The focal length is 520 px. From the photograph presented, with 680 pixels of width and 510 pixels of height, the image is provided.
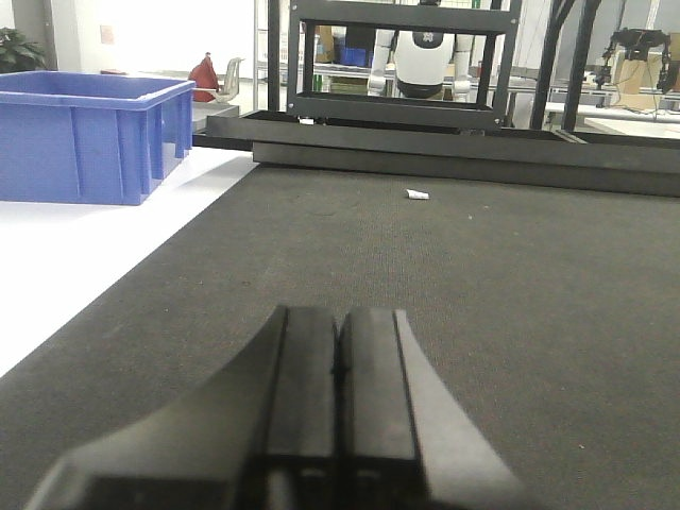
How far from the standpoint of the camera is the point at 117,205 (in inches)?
31.57

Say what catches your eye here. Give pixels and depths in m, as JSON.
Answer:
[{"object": "blue plastic bin", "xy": [90, 133], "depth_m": 0.762}]

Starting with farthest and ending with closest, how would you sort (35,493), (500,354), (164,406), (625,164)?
(625,164), (500,354), (164,406), (35,493)

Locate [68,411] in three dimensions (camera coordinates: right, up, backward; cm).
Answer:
(-15.7, -10.9, -32.0)

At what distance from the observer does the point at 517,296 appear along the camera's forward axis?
1.657 feet

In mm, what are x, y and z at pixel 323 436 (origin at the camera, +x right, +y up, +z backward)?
(-1, -29, -76)

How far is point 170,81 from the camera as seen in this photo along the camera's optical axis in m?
1.054

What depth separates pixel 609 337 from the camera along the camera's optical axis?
44.2 centimetres

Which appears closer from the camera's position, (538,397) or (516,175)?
(538,397)

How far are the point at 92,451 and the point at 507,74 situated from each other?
5.432ft

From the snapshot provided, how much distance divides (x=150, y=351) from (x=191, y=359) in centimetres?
3.4

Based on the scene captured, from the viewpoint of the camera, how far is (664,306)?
20.01 inches

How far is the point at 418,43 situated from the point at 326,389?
2.601m

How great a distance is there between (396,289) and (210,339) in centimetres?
18.9

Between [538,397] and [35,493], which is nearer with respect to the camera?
[35,493]

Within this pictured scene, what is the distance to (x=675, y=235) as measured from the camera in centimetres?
72.0

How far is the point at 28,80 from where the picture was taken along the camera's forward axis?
0.969 metres

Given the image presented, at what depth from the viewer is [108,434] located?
0.309 m
